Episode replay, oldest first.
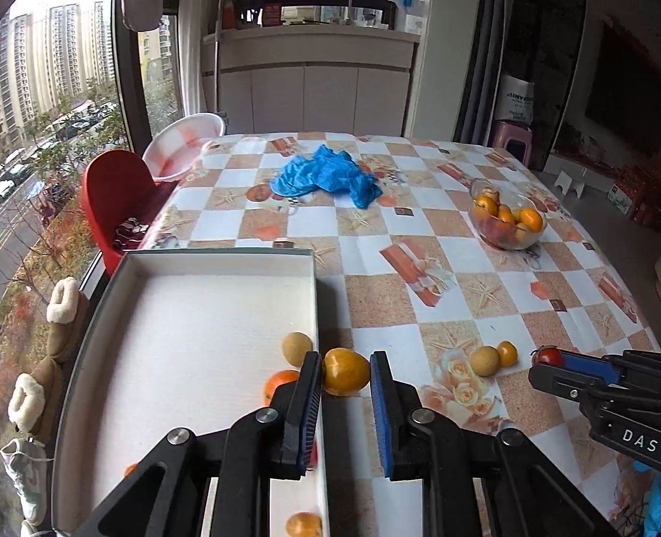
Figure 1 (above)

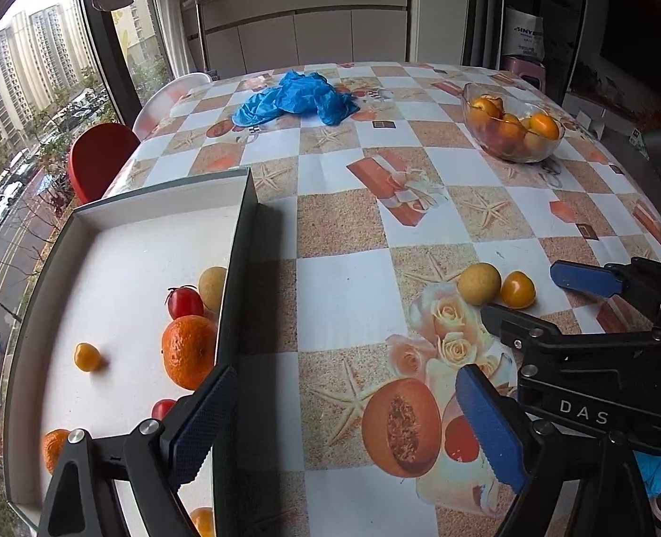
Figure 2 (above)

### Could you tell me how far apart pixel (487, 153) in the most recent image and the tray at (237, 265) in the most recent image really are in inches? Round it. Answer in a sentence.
That's roughly 11 in.

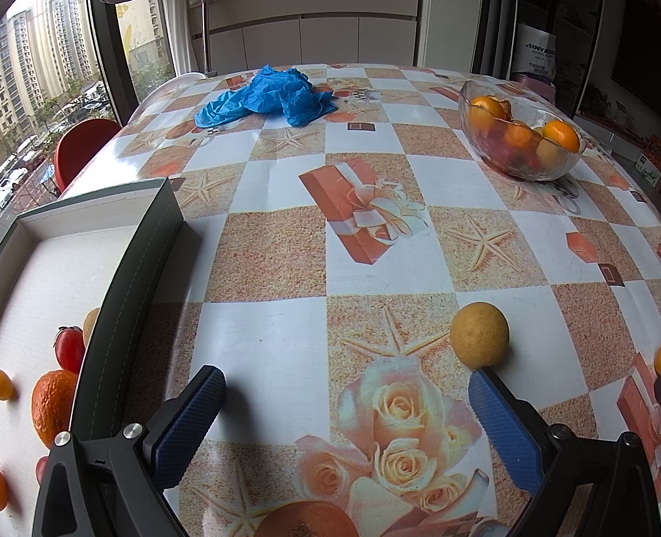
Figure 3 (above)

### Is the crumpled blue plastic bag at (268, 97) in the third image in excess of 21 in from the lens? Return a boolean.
False

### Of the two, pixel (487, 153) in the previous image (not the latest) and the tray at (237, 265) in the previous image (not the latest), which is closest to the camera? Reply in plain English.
Going with the tray at (237, 265) in the previous image (not the latest).

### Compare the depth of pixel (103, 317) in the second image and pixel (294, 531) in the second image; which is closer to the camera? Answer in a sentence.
That's pixel (294, 531) in the second image.

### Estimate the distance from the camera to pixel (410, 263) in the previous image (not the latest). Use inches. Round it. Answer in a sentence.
I'd say 7 in.

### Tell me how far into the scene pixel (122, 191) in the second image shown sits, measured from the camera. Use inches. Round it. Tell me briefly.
11 in, roughly.

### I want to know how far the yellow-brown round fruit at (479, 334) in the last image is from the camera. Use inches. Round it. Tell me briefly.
4 in or so.

